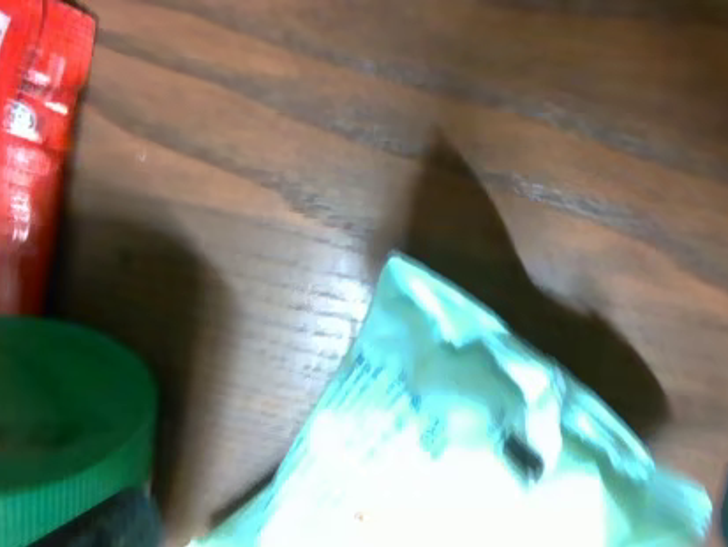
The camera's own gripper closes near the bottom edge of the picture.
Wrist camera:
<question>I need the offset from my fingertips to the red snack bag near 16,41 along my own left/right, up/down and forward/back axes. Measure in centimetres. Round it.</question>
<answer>left by 9 cm, then up by 7 cm, then forward by 7 cm</answer>
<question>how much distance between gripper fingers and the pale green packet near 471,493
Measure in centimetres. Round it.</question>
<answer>1 cm</answer>
